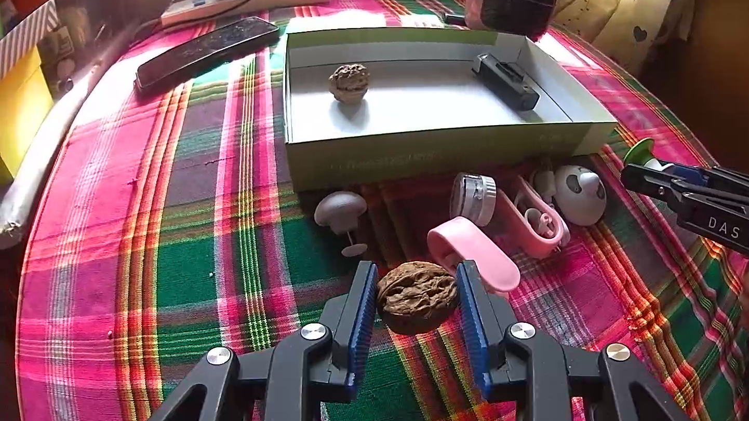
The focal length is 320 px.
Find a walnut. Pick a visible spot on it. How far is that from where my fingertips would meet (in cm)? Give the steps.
Where the fingertips would meet: pixel (414, 272), depth ≈ 13.1 cm
Walnut: pixel (415, 295), depth ≈ 10.3 cm
Forward = object depth − fingertip depth = 10.3 − 13.1 = -2.8 cm
Right of the fingertips ≈ 0.0 cm
Down from the fingertips ≈ 0.1 cm
Total distance = √(forward² + right² + down²) = √((-2.8)² + 0.0² + 0.1²) = 2.8 cm
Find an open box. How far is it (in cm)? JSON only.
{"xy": [363, 147], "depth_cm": 15.6}
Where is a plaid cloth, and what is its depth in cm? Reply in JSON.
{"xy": [207, 252], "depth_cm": 13.7}
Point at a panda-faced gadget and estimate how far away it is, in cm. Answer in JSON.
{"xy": [579, 194], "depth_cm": 18.0}
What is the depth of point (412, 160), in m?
0.17
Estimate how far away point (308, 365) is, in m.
0.07
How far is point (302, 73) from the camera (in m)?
0.25
